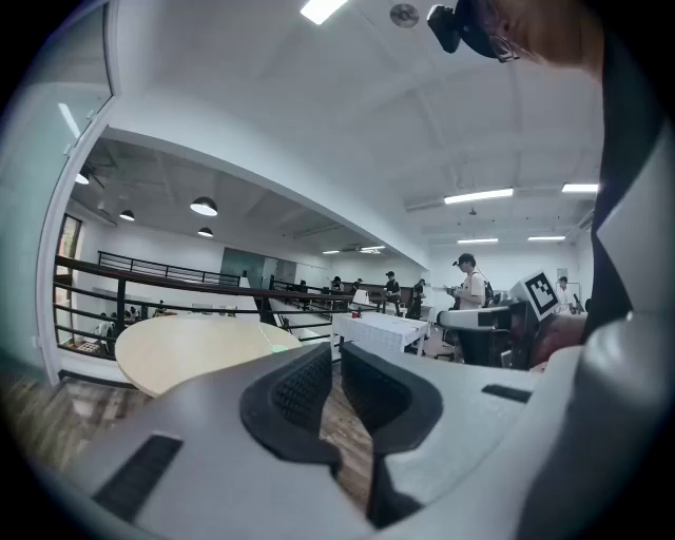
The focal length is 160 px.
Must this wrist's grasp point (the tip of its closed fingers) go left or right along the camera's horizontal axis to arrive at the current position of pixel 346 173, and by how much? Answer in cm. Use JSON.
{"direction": "right", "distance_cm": 15.7}

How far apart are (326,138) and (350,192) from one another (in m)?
0.93

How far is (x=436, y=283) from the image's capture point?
17.675 ft

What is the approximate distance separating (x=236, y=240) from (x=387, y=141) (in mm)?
6259

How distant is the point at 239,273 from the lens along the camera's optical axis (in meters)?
6.32

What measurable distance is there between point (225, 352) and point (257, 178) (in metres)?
1.58

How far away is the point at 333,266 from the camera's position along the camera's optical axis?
7.37m

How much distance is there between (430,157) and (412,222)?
2207 millimetres

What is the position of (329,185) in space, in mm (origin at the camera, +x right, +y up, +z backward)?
(-91, 1148, -2058)

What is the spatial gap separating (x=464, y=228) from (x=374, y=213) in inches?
147.53

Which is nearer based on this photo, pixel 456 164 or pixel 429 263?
pixel 456 164

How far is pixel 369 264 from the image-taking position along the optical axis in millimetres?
6708

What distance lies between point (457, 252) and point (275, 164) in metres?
6.30

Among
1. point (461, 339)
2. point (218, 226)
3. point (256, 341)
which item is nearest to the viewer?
point (461, 339)

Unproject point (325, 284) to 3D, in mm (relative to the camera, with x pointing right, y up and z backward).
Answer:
(-469, -723, -6854)

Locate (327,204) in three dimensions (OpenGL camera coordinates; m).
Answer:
(-0.114, 0.842, -2.013)

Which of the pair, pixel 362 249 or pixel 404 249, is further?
pixel 362 249

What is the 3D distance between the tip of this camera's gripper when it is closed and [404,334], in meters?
1.45

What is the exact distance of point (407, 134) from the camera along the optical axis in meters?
1.98

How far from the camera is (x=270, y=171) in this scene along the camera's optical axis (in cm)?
144.8

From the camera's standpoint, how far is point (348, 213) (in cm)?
230.4

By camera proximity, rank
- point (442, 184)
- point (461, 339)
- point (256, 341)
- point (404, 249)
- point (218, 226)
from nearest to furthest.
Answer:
point (461, 339) → point (256, 341) → point (442, 184) → point (404, 249) → point (218, 226)

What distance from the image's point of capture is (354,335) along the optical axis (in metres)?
1.68

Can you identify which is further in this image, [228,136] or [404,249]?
[404,249]

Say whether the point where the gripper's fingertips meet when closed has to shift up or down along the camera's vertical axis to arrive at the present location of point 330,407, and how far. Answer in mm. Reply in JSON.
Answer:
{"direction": "down", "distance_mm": 1277}

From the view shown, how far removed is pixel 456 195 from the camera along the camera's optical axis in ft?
7.24

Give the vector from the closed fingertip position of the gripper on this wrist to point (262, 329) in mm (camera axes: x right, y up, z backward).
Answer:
(-543, -396, -936)
